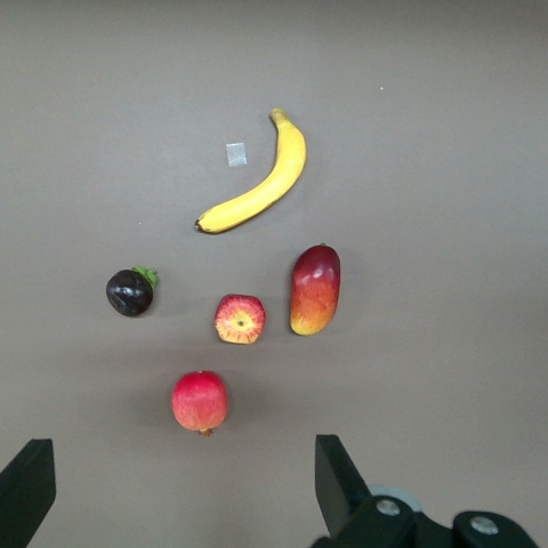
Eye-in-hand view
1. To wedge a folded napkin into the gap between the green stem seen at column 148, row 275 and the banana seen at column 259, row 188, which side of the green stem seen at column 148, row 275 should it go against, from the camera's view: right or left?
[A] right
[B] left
A
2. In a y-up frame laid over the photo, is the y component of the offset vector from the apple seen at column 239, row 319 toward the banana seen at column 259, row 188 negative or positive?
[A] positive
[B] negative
A
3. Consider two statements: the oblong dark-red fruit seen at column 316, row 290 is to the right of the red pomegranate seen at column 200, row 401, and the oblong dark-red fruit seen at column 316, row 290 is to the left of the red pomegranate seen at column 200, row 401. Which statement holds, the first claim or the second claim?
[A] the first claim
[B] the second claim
A
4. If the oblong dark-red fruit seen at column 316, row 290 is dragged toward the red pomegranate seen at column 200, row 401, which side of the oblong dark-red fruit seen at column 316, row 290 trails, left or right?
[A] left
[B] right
B
